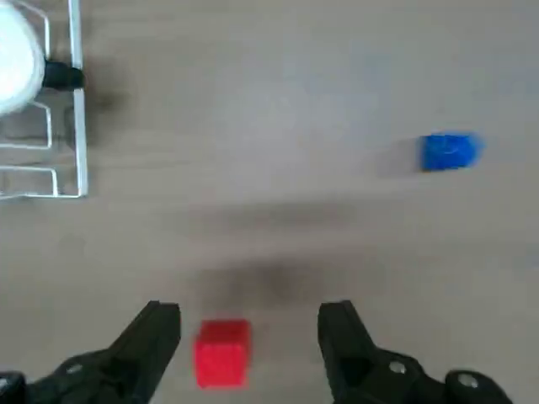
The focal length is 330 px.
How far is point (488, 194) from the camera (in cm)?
33.3
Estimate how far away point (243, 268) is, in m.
0.36
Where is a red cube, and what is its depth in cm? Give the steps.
Pixel: (221, 352)
Edges: (221, 320), (221, 388)
Size in the image = 388 - 320 = 68 px
True size ≈ 6.7 cm
Distance from the camera = focal length * true size / size in the image = 330 * 6.7 / 68 = 32.5 cm
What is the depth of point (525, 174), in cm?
32.9
